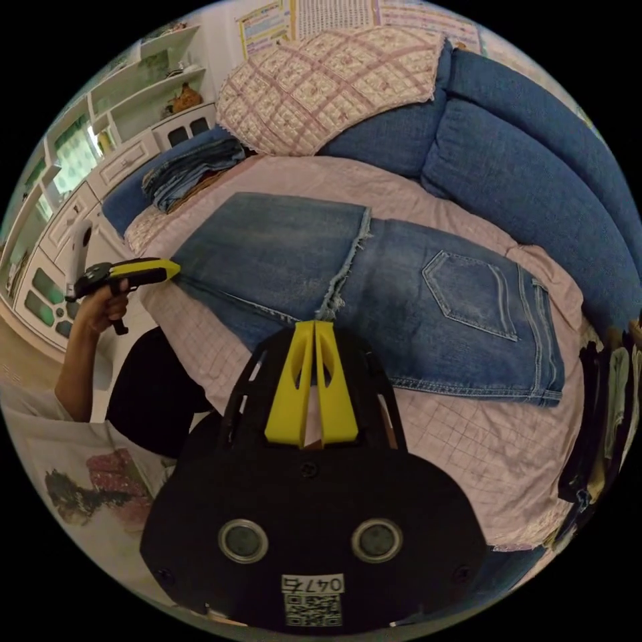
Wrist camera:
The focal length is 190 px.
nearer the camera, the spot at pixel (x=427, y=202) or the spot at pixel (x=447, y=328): The spot at pixel (x=447, y=328)
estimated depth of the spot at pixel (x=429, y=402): 0.23 metres
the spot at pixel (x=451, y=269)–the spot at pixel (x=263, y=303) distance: 0.37 metres
